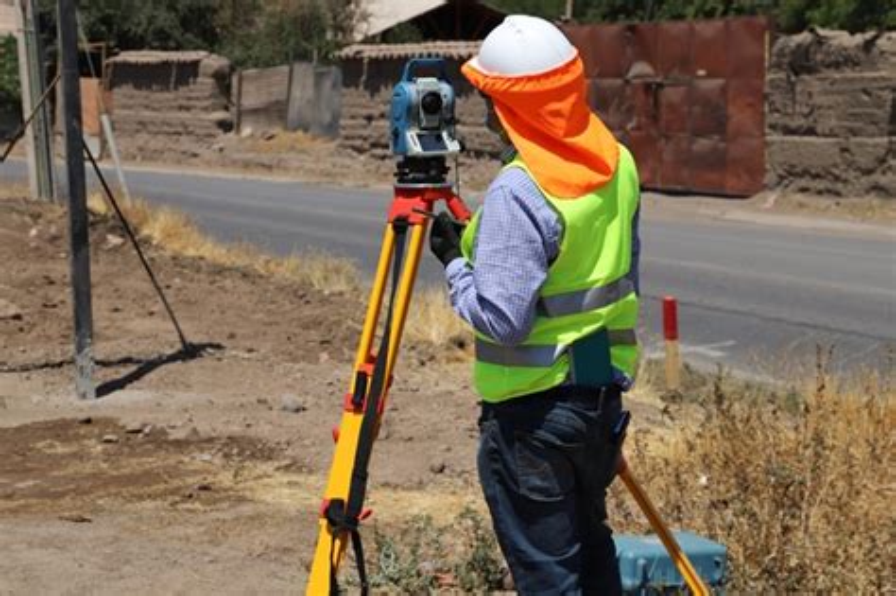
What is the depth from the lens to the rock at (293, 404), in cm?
1163.8
